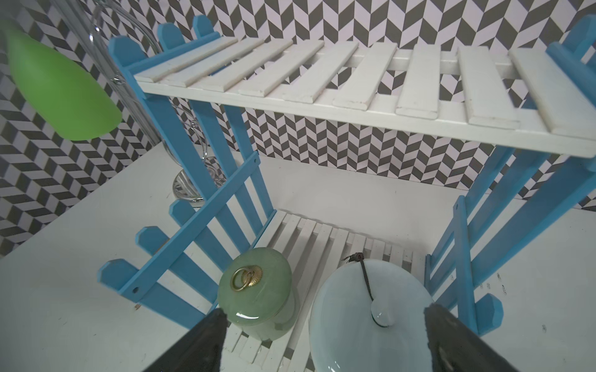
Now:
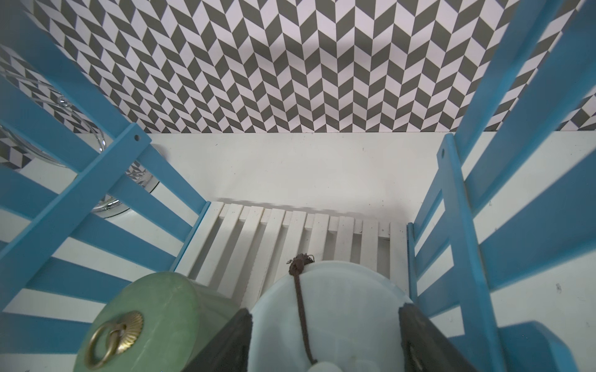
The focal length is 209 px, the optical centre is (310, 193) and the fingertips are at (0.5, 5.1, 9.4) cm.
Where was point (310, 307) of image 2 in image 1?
[370, 277]
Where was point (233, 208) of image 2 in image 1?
[293, 218]
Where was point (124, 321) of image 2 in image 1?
[252, 269]
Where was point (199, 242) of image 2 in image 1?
[267, 238]
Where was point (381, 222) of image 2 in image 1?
[405, 250]
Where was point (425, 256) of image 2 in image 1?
[437, 278]
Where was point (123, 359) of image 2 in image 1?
[251, 289]
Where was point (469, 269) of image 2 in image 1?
[463, 277]
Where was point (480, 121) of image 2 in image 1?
[483, 188]
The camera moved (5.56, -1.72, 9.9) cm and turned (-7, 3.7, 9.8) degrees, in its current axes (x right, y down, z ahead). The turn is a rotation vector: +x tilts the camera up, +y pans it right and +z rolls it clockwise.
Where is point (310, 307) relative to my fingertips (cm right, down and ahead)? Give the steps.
In image 1: (370, 277)
Lens distortion: small
Corrected for the turn = (370, 277) rotated by (7, -3.7, -9.8) degrees = (364, 238)
Disparity in y = 238 − 307 = -69 px
Pixels from centre = 238 − 193 = 45 px
Depth = (focal length × move down − pixels from centre × move ahead) ÷ disparity = (209 × (-1.72) − 45 × 9.9) ÷ (-69) = (-359.48 − 445.5) ÷ (-69) = -804.98 ÷ (-69) = 11.7 cm
Right of the camera ≈ 0.0 cm
Down from the camera ≈ 6.0 cm
From the fingertips = (right, down, depth) − fingertips = (0.0, 6.0, 11.7) − (0.5, 5.1, 9.4) = (-0.5, 0.9, 2.3) cm
Is that point where the fingertips would close? no
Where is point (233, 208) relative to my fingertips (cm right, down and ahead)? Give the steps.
In image 1: (293, 218)
Lens distortion: small
Corrected for the turn = (293, 218) rotated by (7, -3.7, -9.8) degrees = (282, 196)
Disparity in x = 282 − 233 = 49 px
Pixels from centre = 282 − 310 = -28 px
Depth = (focal length × move right − pixels from centre × move ahead) ÷ disparity = (209 × 5.56 − (-28) × 9.9) ÷ 49 = (1162.04 − (-277.2)) ÷ 49 = 1439.24 ÷ 49 = 29.4 cm
Right of the camera = (x − centre x) × depth ÷ focal length = (233 − 310) × 29.4 ÷ 209 = -10.8 cm
Down from the camera = (y − centre y) × depth ÷ focal length = (208 − 193) × 29.4 ÷ 209 = 2.1 cm
From the fingertips = (right, down, depth) − fingertips = (-10.8, 2.1, 29.4) − (0.5, 5.1, 9.4) = (-11.3, -3.0, 20.0) cm
Is that point where the fingertips would close? no
